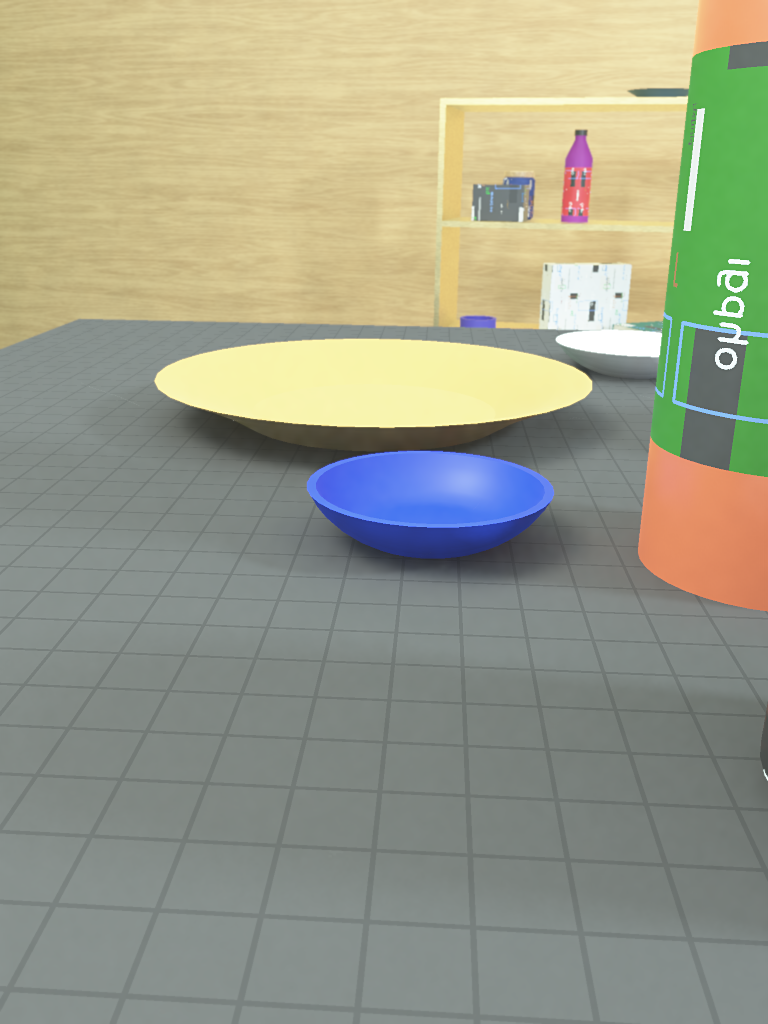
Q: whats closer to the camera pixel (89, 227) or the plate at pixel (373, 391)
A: the plate at pixel (373, 391)
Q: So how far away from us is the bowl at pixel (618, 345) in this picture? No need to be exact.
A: 65 cm
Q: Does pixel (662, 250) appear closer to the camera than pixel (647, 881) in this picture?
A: no
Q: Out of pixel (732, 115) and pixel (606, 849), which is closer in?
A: pixel (606, 849)
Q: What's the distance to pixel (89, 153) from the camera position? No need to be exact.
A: 315 cm
